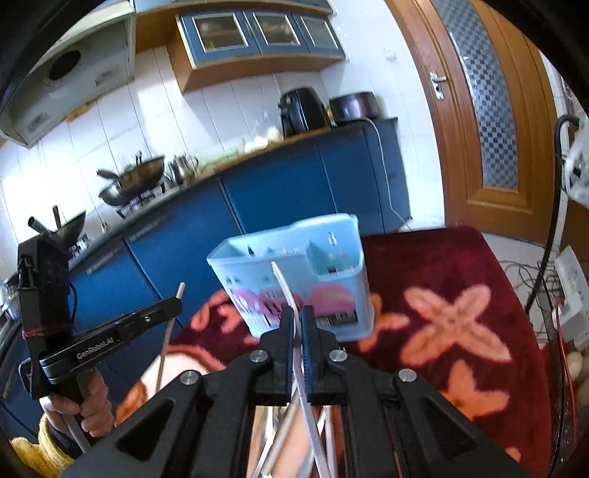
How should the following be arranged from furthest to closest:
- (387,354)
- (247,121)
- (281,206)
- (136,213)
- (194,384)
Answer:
(247,121) → (281,206) → (136,213) → (387,354) → (194,384)

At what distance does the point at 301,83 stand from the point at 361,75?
1.469ft

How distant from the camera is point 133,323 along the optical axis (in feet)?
0.45

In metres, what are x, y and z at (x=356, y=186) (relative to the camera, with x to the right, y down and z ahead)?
(0.327, -0.366, 1.133)

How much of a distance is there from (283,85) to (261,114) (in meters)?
0.32

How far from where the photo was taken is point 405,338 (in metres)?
0.24

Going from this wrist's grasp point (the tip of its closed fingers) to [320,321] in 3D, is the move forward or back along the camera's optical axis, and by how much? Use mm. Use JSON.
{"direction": "forward", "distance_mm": 141}

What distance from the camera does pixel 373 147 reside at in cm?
115.5

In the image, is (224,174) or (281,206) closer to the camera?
(224,174)

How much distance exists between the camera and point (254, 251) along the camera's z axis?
32.3cm

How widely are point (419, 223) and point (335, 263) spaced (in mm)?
1526

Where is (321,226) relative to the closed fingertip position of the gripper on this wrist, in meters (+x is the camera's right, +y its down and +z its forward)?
(0.031, -0.072, 0.141)

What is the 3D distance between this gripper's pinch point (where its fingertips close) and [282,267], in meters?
0.11

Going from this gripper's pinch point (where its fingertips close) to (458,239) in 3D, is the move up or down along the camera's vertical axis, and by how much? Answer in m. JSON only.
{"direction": "up", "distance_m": 0.068}

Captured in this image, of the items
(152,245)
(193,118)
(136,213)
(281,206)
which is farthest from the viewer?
(193,118)

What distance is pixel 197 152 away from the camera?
1.08 meters

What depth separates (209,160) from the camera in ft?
3.53

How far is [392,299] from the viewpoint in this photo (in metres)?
0.31

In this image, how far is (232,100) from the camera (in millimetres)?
1095

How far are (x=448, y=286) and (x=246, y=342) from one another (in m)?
0.32

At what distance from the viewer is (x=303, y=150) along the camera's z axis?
2.915 feet

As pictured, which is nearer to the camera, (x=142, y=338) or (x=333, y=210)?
(x=142, y=338)

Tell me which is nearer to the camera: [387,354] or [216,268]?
[387,354]

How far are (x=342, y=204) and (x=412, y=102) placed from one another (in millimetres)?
890

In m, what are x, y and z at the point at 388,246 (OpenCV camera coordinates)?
(0.187, -0.017, 0.423)

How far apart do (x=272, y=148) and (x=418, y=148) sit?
107.1cm

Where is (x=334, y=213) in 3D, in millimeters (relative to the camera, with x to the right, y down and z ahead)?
(194, -203, 1081)
